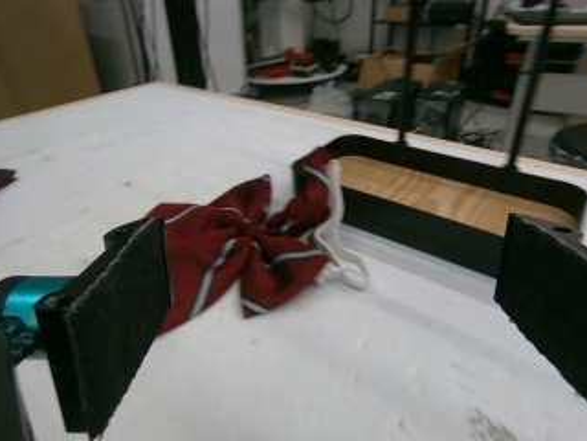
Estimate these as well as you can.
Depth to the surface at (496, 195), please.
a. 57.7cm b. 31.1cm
b.

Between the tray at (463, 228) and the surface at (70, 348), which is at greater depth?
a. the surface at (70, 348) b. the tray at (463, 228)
b.

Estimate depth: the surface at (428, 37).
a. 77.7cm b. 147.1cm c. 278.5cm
c.

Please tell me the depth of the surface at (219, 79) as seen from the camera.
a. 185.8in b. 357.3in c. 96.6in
c.

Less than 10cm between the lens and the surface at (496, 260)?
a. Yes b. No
b.

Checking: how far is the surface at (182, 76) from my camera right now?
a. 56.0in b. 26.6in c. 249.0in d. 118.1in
a.

